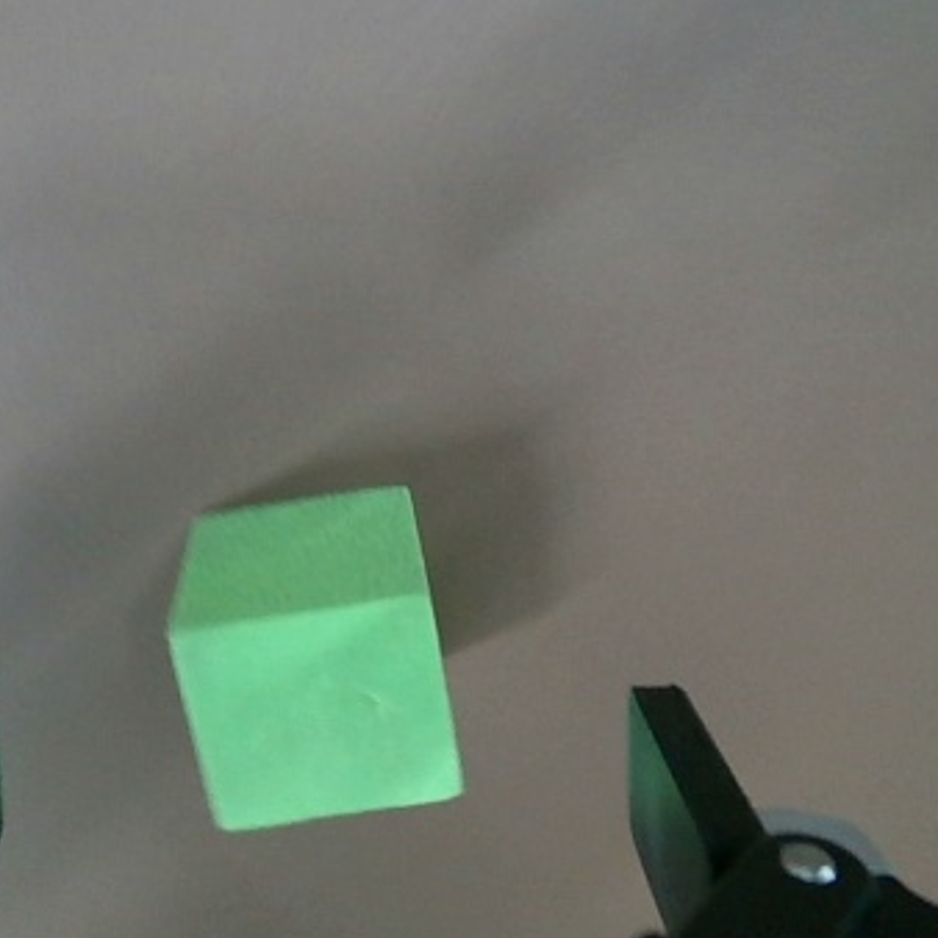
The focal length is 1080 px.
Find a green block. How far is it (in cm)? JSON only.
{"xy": [317, 656], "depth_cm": 22.4}
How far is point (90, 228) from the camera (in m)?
0.265
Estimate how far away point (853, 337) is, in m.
0.282
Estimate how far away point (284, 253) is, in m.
0.269
